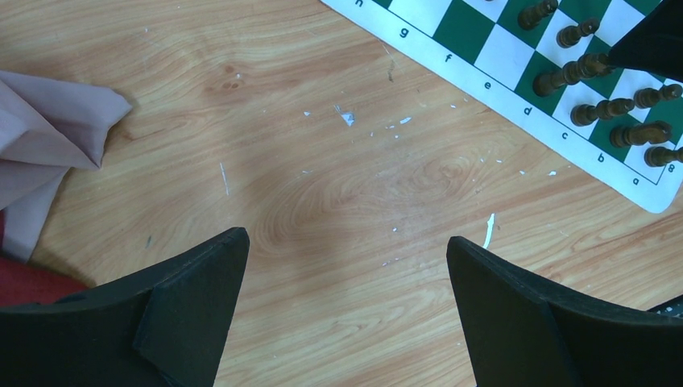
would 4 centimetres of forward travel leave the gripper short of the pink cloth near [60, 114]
yes

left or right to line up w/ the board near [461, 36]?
right

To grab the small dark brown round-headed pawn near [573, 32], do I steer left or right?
right

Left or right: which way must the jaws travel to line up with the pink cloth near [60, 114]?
left

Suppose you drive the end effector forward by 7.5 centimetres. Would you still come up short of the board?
yes

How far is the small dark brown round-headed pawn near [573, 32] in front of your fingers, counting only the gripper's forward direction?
17.8 centimetres

